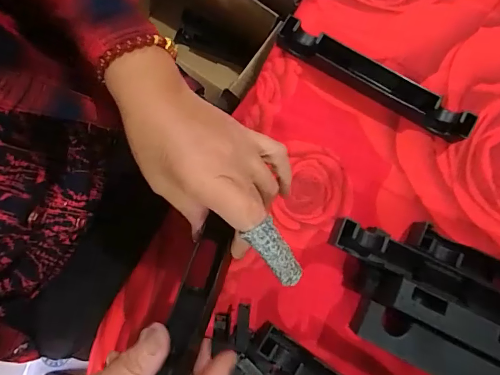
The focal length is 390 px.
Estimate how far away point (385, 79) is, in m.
0.365
